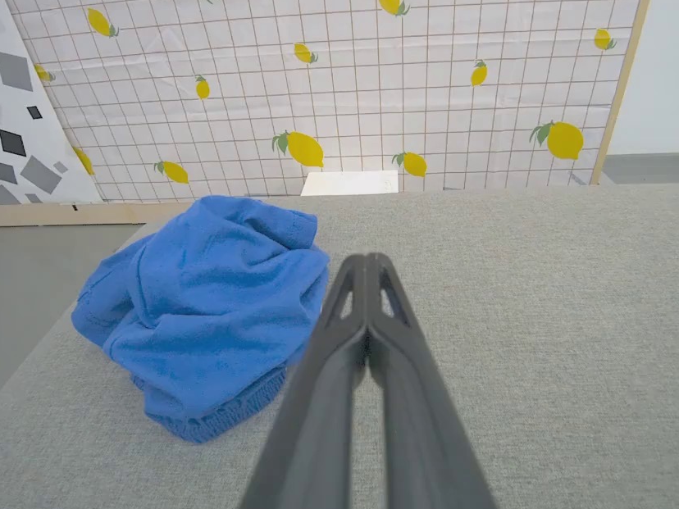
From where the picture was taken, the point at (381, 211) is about 43 cm away.
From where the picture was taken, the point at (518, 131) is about 87 cm away.
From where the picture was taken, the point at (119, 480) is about 24 cm away.
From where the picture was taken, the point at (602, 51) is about 75 cm away.
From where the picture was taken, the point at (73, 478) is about 24 cm away.
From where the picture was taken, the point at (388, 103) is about 86 cm away.
